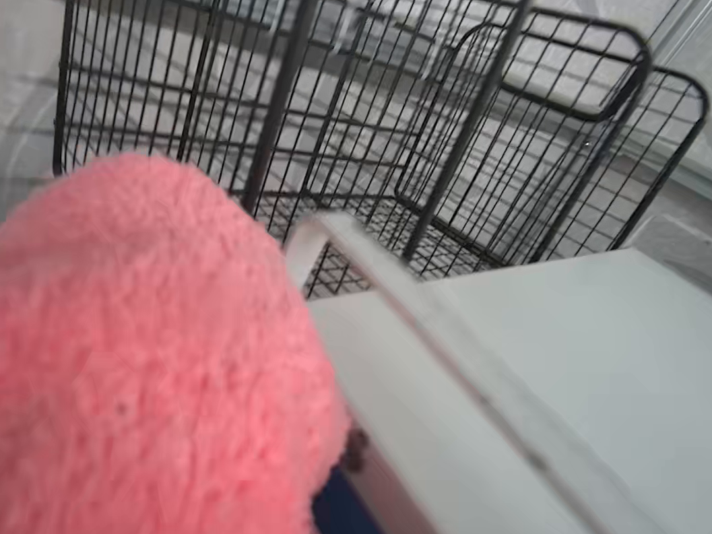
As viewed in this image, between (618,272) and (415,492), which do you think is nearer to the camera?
(415,492)

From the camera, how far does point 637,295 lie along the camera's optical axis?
0.819ft

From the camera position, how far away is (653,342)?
0.208m

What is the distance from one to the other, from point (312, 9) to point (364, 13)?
0.850 ft

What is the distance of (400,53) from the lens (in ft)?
1.227

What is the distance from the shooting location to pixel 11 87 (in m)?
0.227

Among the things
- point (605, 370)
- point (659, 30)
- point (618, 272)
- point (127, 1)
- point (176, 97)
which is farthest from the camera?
point (659, 30)

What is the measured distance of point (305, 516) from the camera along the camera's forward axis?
7.1cm

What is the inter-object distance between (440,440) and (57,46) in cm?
28.3

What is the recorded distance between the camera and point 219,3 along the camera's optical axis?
0.242 metres

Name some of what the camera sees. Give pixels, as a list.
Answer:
- cloth [44,394]
- rail [401,288]

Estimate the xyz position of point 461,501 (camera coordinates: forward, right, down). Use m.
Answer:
(0.093, 0.018, 0.040)

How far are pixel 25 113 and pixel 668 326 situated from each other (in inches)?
13.86

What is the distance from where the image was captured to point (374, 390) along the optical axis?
104mm

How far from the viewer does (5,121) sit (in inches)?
9.26

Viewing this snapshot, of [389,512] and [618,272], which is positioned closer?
[389,512]

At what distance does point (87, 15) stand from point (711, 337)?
1.082ft

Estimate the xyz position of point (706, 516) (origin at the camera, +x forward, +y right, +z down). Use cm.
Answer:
(13.1, 7.6, 5.3)
